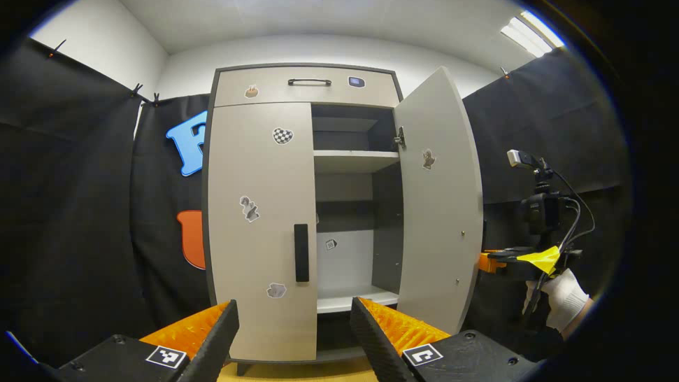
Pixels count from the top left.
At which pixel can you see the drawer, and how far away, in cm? <273, 87>, 50 cm
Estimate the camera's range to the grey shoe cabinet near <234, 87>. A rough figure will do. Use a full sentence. The distance from the camera to the grey shoe cabinet near <234, 87> is 47 cm.
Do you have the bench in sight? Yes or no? No.
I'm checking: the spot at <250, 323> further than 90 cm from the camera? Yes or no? No.
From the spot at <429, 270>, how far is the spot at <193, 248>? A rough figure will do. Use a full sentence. The segment joining the spot at <429, 270> and the spot at <193, 248> has a length of 87 cm.
